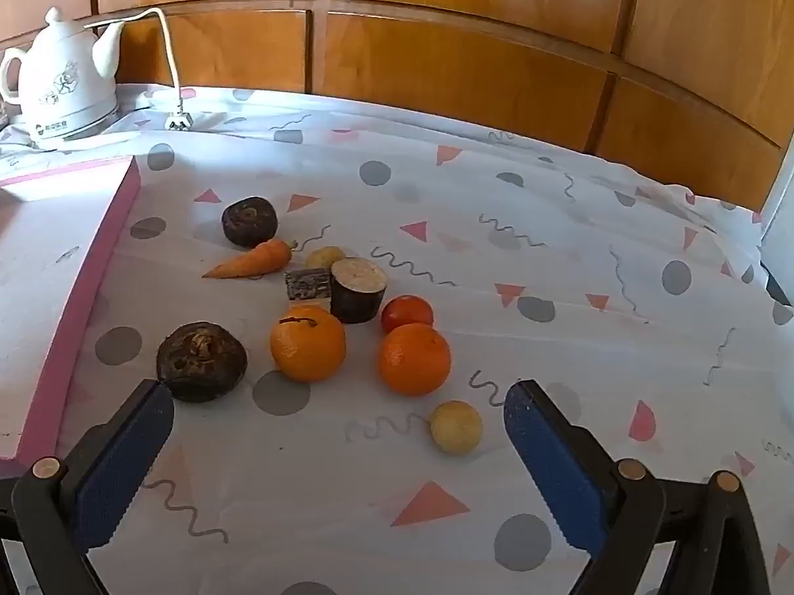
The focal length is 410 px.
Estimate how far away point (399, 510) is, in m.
0.16
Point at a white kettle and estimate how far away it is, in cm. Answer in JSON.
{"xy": [67, 90], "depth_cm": 40.9}
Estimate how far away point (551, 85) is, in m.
0.42
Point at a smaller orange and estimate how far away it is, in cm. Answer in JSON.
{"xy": [413, 353], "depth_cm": 19.9}
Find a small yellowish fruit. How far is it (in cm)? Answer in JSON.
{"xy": [457, 428], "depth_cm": 17.7}
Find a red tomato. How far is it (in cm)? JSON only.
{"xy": [406, 309], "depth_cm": 23.4}
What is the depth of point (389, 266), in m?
0.30
